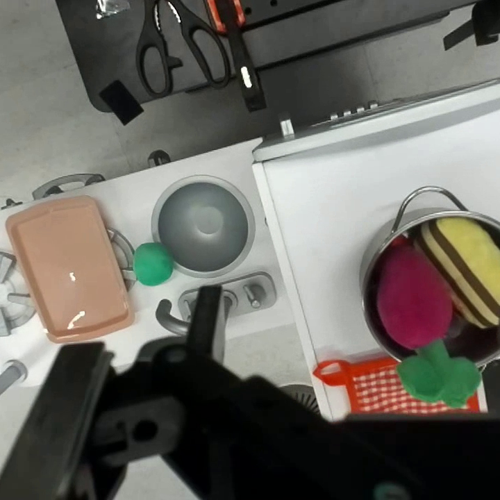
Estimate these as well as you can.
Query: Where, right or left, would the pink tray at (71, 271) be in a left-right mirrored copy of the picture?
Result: right
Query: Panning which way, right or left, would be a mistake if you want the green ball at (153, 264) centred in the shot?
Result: right
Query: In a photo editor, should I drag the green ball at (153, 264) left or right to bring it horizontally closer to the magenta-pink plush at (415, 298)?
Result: right
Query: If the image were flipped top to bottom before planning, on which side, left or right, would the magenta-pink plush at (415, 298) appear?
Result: right
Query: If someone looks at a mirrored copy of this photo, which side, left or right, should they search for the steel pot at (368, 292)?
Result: left
